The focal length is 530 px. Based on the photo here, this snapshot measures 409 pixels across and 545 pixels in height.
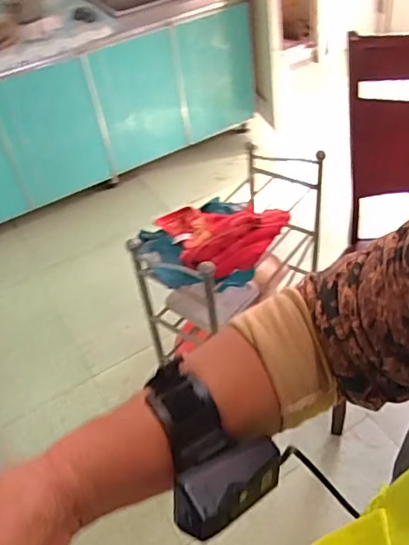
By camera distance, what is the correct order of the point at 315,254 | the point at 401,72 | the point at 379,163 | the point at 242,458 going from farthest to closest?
the point at 315,254, the point at 379,163, the point at 401,72, the point at 242,458

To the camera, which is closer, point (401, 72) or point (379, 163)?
point (401, 72)

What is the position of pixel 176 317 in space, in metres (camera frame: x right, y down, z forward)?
(-0.073, 0.119, 1.435)

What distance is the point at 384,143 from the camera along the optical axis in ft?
4.173

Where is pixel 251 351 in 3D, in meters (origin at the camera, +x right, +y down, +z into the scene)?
(0.031, 0.052, 0.351)

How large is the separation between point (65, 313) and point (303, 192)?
3.478ft

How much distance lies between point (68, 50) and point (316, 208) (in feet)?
4.303

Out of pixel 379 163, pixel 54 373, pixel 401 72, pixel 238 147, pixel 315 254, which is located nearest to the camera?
pixel 401 72

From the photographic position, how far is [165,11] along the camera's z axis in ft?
7.294

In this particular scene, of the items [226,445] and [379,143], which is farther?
[379,143]

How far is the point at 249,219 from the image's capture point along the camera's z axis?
4.191 feet

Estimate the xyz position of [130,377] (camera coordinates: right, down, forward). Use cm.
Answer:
(-24.4, 34.3, 178.6)

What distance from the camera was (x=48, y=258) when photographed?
2439 millimetres

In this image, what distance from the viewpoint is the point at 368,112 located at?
48.88 inches

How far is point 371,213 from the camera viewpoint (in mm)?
1388

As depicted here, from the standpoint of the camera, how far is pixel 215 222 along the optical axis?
135.2cm

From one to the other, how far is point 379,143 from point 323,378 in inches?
41.63

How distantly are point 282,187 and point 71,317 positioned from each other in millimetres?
984

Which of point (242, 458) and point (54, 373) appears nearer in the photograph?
point (242, 458)

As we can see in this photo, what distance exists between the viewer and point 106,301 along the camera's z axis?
203.3cm

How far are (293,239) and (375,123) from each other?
17.55 inches

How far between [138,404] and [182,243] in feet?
3.356

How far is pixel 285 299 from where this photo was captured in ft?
1.222
